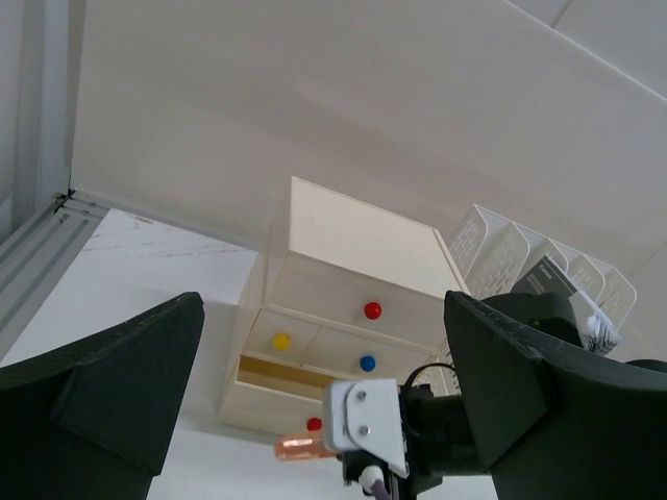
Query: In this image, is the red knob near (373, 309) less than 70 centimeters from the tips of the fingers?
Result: yes
